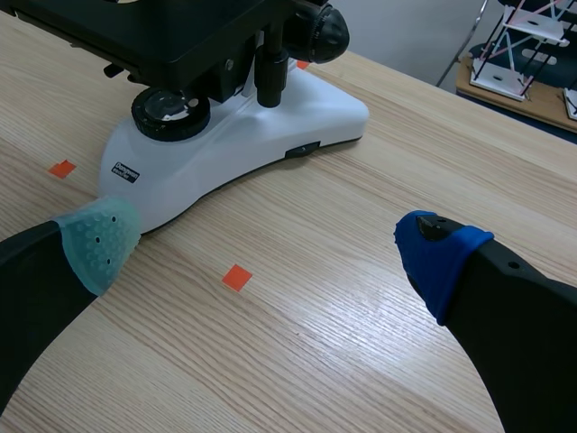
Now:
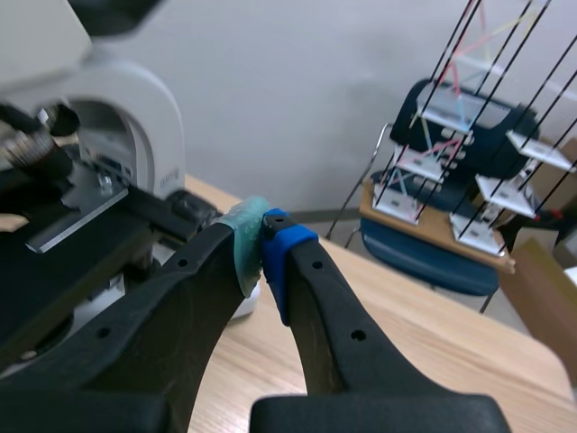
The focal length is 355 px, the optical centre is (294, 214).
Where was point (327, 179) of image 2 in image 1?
[416, 61]
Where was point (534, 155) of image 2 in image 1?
out of view
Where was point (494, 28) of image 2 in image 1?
out of view
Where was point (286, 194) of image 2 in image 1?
hidden
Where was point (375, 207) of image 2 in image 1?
[473, 81]
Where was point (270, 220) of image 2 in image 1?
on the gripper
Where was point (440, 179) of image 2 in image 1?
[561, 41]
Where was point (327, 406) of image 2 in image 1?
on the gripper
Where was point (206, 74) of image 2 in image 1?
out of view
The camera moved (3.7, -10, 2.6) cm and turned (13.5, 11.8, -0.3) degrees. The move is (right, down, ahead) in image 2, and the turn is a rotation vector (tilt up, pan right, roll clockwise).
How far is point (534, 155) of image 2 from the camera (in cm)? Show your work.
Same point in image 1: out of view, so can't triangulate
Depth: about 108.9 cm
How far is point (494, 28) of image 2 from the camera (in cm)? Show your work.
Same point in image 1: out of view, so can't triangulate
Depth: about 112.2 cm
